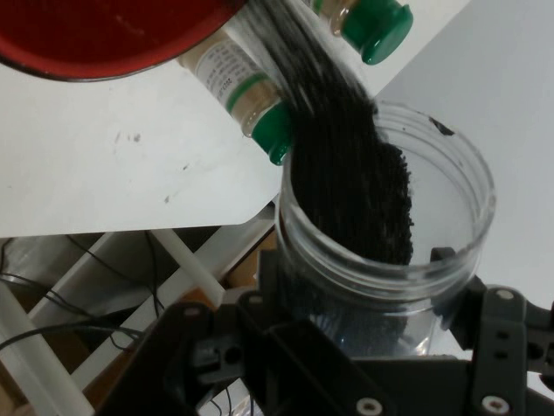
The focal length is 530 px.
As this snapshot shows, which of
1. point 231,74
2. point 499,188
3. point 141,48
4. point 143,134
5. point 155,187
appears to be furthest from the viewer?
point 499,188

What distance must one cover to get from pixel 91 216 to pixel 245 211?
1.032 ft

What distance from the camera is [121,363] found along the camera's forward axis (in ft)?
4.244

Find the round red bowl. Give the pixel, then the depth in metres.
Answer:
(103, 38), 0.218 metres

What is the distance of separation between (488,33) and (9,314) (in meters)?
0.777

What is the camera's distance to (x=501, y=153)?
2.556ft

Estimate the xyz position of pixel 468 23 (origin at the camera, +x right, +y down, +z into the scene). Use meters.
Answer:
(0.274, -0.265, 0.763)

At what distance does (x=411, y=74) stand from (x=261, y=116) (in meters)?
0.576

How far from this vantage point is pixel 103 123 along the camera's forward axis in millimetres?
351

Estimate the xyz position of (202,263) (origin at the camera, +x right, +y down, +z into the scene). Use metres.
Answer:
(-0.167, 0.125, 1.184)

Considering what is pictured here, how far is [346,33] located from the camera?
29.8 cm

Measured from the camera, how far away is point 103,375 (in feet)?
4.315

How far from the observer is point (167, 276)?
1.288 meters

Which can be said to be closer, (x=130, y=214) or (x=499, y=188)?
(x=130, y=214)

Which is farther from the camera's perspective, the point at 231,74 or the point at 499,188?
the point at 499,188

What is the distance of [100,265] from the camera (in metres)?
1.306

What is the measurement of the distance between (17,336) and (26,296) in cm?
73.2

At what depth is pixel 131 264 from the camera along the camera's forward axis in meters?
1.420
